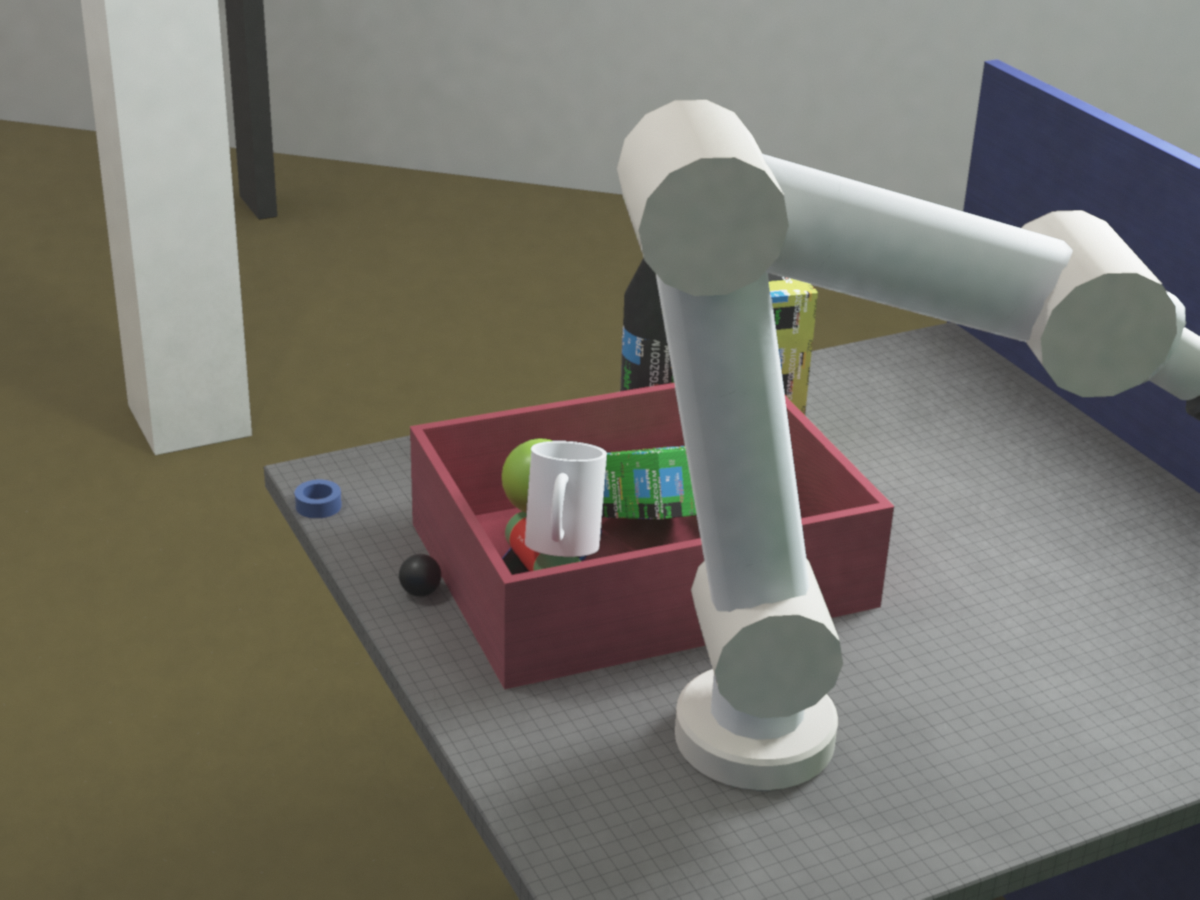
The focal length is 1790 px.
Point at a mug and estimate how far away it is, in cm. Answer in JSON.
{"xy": [565, 498], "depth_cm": 170.3}
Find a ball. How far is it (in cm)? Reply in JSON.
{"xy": [420, 575], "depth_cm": 176.9}
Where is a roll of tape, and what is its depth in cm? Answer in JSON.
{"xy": [318, 499], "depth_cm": 191.1}
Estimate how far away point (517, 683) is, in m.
1.67
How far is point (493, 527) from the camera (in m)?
1.90
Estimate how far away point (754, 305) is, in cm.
135.7
